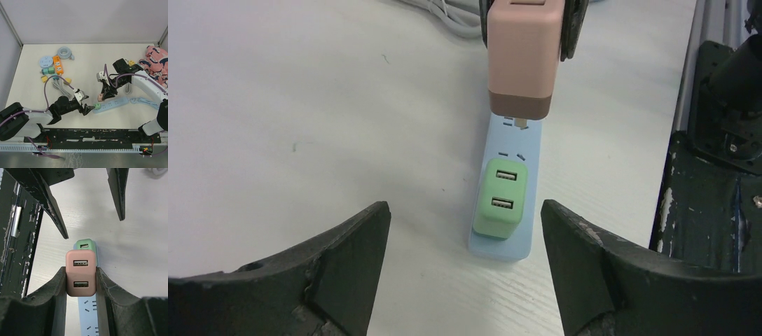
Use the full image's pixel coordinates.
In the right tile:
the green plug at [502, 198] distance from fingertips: 3.3 centimeters
